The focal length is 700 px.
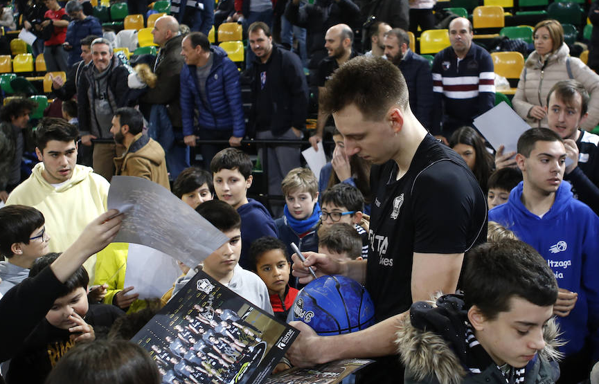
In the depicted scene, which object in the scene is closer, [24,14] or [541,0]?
[541,0]

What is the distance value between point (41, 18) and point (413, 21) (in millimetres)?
7318

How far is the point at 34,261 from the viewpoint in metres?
3.42

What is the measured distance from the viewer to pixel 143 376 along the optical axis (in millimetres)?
1583

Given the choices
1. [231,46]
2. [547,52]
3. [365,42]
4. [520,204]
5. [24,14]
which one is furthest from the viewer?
[24,14]

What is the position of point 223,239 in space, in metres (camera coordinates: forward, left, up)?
(1.80, 0.19, -0.12)

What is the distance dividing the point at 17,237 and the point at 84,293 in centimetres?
68

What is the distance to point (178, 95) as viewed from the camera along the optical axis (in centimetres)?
721

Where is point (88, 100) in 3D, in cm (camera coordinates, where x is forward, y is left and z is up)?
(744, 219, 96)

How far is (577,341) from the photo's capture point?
3.10 meters

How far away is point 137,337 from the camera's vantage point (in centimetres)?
185

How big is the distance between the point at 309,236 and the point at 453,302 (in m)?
2.54

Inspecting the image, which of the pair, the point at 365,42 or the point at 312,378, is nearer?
the point at 312,378

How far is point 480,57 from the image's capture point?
573 centimetres

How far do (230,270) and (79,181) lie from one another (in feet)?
5.56

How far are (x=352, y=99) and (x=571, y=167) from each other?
217 centimetres

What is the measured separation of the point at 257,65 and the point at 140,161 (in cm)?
194

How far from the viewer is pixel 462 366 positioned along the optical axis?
5.82ft

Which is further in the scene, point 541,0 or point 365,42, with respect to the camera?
point 541,0

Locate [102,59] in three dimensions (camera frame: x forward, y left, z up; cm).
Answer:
(720, 199, 135)

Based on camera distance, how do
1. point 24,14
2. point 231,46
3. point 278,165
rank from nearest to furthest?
point 278,165 < point 231,46 < point 24,14

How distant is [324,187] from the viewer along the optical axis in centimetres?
530

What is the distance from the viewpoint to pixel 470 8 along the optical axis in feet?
34.3
